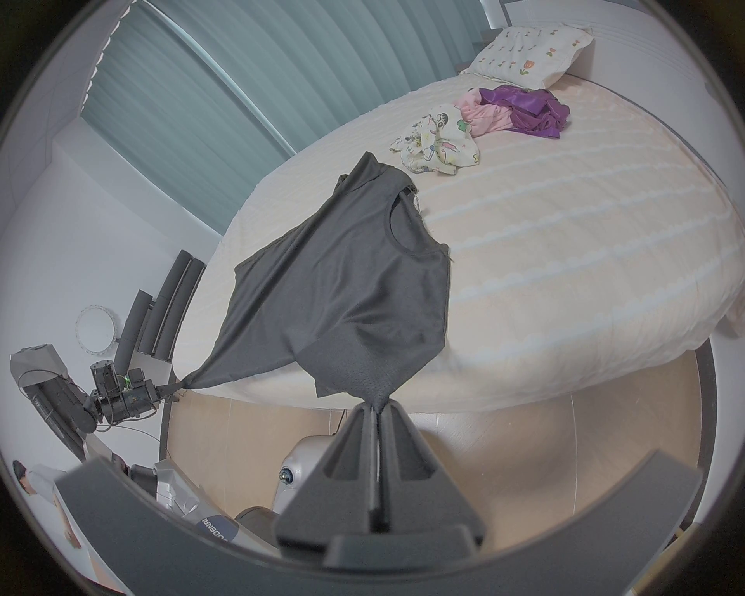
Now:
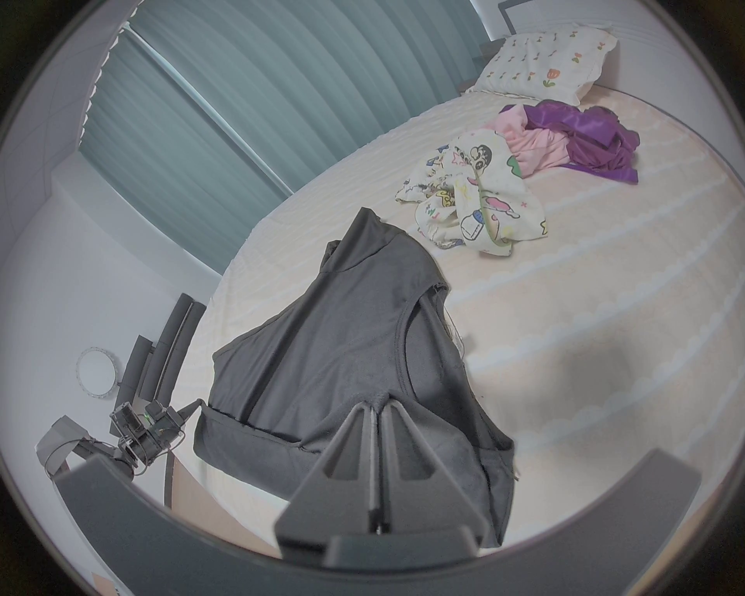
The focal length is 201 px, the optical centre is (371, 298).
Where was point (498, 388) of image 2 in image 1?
[440, 227]
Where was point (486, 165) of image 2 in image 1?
[444, 124]
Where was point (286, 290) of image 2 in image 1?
[304, 212]
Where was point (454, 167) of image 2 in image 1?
[426, 126]
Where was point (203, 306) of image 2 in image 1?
[201, 263]
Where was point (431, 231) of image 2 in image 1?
[409, 161]
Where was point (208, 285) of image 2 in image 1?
[207, 243]
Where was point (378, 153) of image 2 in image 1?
[378, 119]
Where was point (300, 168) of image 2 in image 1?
[304, 130]
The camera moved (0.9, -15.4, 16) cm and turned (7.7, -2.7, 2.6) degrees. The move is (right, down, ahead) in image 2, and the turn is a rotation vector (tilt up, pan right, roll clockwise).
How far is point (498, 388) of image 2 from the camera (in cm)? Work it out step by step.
Match in image 1: (440, 227)
Lens distortion: too large to triangulate
Estimated depth: about 14.8 cm
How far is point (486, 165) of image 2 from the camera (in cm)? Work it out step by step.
Match in image 1: (444, 124)
Lens distortion: too large to triangulate
Estimated depth: about 20.2 cm
